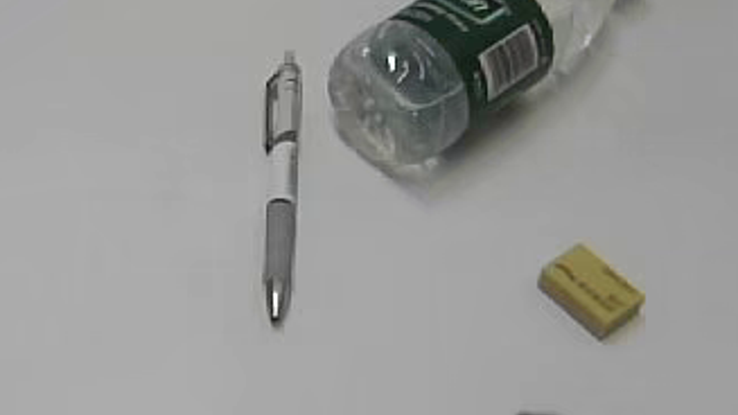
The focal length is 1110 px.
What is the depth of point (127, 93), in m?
0.51
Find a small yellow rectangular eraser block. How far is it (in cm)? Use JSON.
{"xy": [590, 292], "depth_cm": 41.5}
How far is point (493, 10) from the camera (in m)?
0.45
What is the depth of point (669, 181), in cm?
46.3
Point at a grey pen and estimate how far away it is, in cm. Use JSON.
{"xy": [285, 89], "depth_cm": 49.3}
